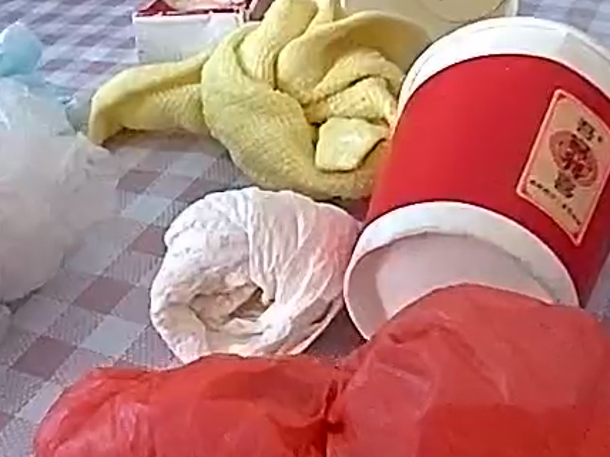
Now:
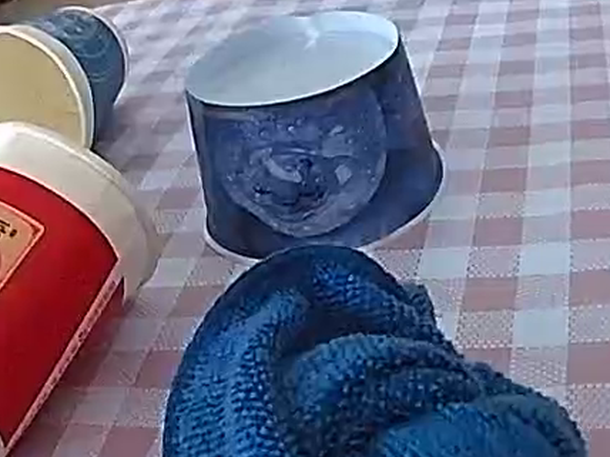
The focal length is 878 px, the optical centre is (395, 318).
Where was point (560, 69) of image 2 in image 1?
out of view
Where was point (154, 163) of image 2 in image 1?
hidden
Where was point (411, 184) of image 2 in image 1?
out of view
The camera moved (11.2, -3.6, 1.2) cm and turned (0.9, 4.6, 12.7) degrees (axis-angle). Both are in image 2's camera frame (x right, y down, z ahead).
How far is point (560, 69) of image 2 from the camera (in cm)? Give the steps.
Same point in image 1: out of view, so can't triangulate
Estimated depth ≈ 33.9 cm
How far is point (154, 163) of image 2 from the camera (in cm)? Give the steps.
Same point in image 1: hidden, so can't triangulate
Estimated depth ≈ 33.8 cm
